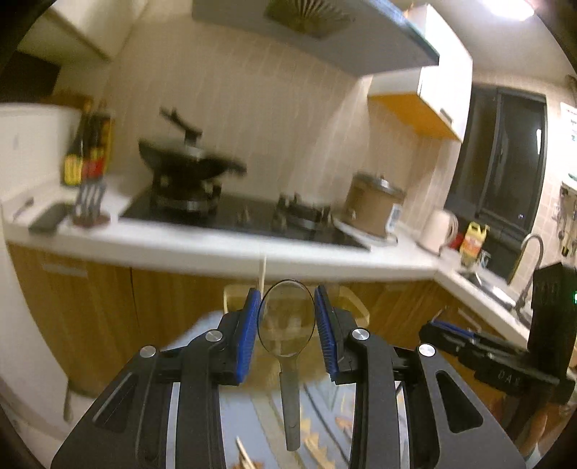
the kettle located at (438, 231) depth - 95.3 cm
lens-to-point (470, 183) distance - 118.2 cm
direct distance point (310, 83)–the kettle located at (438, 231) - 95.7 cm
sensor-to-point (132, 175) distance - 73.1 cm
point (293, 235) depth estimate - 59.5 cm
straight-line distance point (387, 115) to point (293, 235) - 100.4 cm
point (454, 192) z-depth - 127.7 cm
